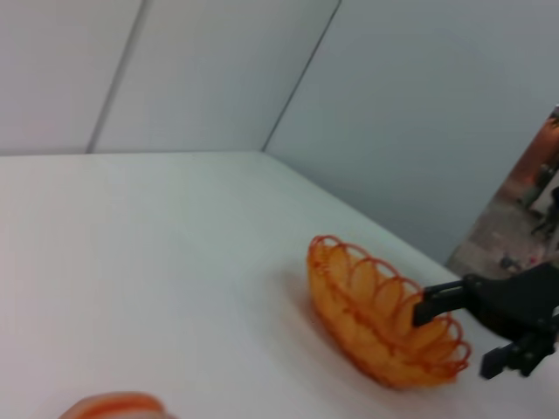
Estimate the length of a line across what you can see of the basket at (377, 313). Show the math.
Actual size ~ 15.5 cm
Opposite edges: (308, 254), (449, 382)
Apparent size = sqrt((449 - 308)**2 + (382 - 254)**2) = 190 px
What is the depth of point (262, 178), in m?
0.777
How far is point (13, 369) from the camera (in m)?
0.277
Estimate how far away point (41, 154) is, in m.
0.508
